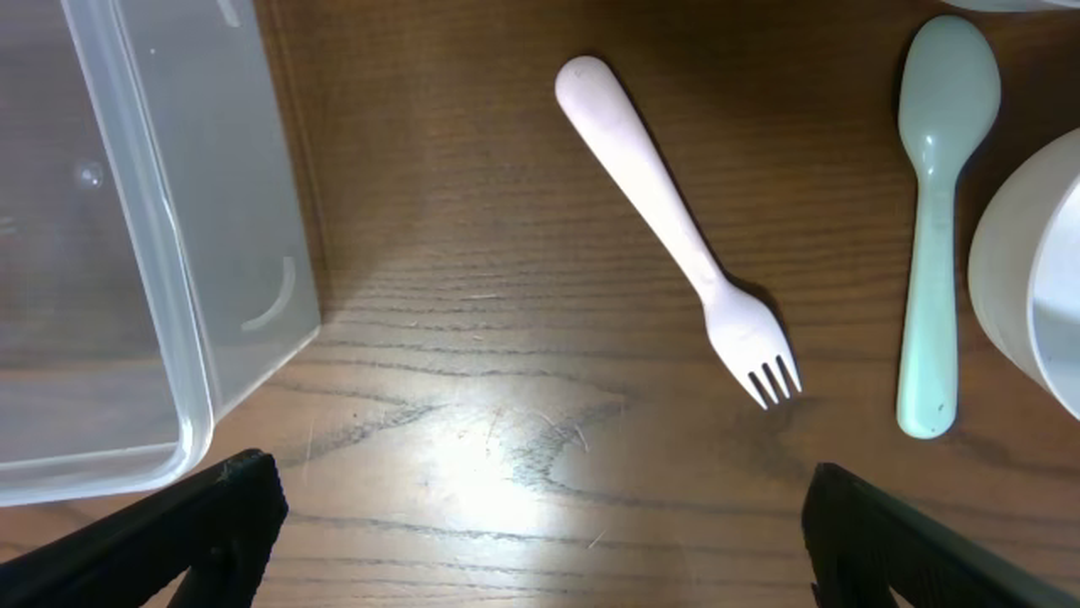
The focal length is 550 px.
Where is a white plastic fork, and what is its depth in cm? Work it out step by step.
Position in the image: (748, 338)
Opposite edges: (572, 61), (786, 398)
Size in pixels = √((786 − 572)² + (398 − 61)²) = 399 px
Real size ≈ 16.0 cm
Depth = focal length × real size ÷ size in pixels = 550 × 16.0 ÷ 399 = 22.1 cm
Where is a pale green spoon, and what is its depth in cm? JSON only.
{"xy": [950, 90], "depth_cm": 19.0}
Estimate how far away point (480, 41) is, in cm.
20.4
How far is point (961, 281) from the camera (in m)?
0.213
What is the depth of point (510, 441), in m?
0.242
